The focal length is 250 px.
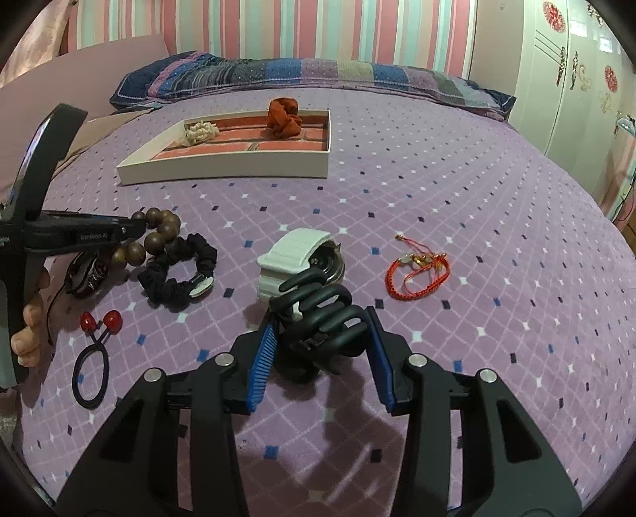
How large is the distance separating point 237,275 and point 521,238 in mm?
319

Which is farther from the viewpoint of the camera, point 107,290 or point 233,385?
point 107,290

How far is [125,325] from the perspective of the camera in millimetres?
137

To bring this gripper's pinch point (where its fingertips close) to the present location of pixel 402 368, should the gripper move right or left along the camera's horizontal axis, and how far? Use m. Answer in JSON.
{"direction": "right", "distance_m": 0.027}

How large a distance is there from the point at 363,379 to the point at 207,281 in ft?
0.403

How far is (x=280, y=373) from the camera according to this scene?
0.413ft

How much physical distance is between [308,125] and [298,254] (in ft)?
1.357

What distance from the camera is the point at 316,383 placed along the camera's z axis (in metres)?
0.123

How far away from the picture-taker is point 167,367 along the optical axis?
4.79 inches

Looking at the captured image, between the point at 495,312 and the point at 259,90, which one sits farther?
the point at 259,90

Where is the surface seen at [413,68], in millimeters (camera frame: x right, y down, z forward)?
(574, -1099, 1077)

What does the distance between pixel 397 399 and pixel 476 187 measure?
1.183ft

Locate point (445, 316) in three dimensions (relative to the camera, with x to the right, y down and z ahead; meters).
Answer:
(0.092, 0.046, 0.155)

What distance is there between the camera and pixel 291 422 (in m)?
0.107

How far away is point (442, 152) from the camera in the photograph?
0.398 m

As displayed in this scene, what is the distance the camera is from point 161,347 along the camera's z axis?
131mm

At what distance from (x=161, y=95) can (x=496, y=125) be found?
64.95 inches

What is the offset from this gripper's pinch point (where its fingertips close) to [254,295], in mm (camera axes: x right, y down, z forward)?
(-45, -7, 38)

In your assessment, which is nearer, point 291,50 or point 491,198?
point 491,198

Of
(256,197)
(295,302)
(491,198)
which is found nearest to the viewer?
(295,302)

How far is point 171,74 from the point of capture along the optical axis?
0.908m

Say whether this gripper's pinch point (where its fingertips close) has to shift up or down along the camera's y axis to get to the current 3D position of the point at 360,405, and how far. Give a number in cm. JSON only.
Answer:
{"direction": "down", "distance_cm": 4.7}

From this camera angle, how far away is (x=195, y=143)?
1.276ft

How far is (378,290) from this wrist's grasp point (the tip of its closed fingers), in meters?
0.061

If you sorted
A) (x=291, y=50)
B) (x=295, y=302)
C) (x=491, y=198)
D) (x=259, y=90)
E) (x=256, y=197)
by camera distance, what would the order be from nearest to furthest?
1. (x=295, y=302)
2. (x=256, y=197)
3. (x=491, y=198)
4. (x=259, y=90)
5. (x=291, y=50)

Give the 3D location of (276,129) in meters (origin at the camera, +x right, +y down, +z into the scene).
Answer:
(-0.070, -0.213, 0.383)

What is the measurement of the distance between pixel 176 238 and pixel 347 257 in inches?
5.72
